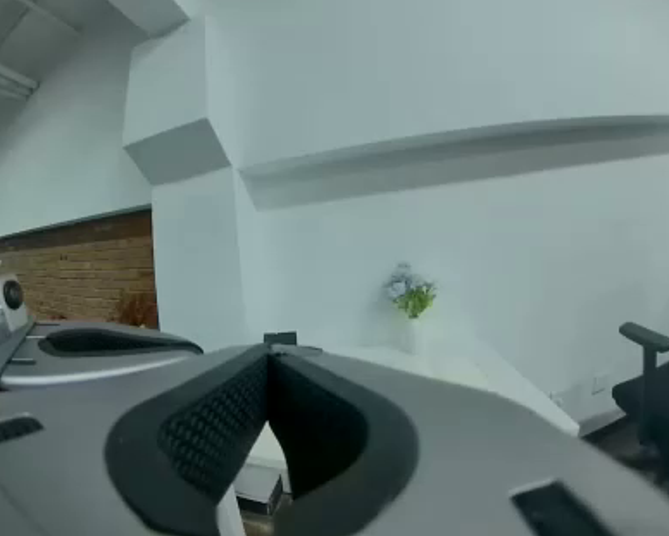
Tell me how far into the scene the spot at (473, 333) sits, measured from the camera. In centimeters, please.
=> It's about 98.6 cm away.
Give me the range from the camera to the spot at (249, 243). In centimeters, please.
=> The camera is 91.3 cm from the spot at (249, 243).
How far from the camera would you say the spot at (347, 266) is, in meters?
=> It's about 0.997 m away.
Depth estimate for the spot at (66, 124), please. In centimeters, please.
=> Approximately 92.9 cm.
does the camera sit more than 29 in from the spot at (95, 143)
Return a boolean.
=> true
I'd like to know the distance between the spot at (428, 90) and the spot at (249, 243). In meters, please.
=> That's roughly 0.833 m.
